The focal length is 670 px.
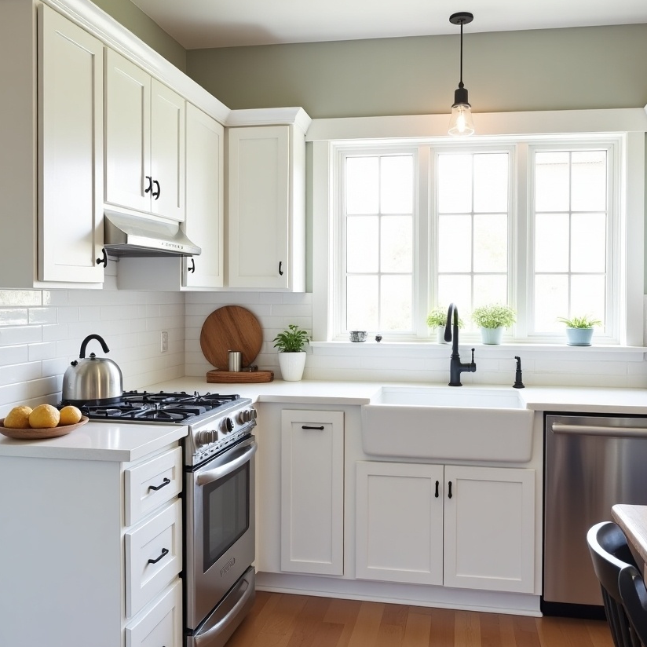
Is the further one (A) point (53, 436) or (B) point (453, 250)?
(B) point (453, 250)

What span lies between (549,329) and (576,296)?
0.76ft

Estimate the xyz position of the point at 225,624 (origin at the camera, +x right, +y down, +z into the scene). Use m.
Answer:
(-0.38, 1.17, 2.58)

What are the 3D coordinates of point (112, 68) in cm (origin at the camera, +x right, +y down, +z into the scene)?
(-76, -91, 245)

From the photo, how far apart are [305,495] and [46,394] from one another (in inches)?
48.1

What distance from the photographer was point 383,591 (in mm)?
3112

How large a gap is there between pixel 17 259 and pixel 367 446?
5.40 ft

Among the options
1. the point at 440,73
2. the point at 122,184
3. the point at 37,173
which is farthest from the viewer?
the point at 440,73

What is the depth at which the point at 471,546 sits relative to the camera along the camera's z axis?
294 centimetres

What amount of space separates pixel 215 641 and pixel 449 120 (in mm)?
2650

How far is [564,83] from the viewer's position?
139 inches

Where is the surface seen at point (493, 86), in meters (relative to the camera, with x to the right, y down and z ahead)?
(0.90, -1.25, 3.58)

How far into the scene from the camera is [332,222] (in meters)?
3.80

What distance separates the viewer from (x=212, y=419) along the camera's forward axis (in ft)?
8.34

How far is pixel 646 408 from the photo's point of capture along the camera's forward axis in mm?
2805

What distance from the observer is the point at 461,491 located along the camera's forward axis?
2.94 m

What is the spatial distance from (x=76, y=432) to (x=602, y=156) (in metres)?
2.98

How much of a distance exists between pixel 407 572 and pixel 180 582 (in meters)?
1.11

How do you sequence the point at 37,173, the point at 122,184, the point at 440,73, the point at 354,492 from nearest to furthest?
the point at 37,173 → the point at 122,184 → the point at 354,492 → the point at 440,73

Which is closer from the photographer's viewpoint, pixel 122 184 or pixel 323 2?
pixel 122 184

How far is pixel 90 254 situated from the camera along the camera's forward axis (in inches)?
92.3

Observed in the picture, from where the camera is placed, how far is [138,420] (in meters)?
2.40

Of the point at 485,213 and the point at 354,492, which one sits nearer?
the point at 354,492
